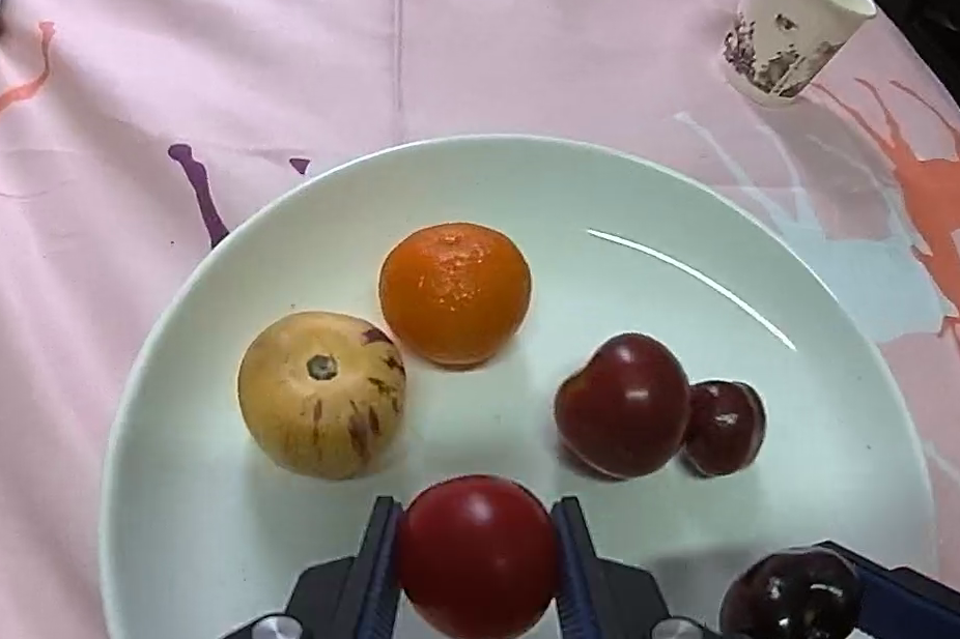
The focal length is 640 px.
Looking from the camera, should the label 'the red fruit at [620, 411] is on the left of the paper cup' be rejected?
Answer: No
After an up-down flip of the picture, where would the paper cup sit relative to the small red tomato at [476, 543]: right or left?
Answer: Right
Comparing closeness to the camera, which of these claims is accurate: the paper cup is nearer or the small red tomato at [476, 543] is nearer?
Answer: The small red tomato is nearer
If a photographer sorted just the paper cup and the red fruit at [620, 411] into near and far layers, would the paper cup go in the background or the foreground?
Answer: The background
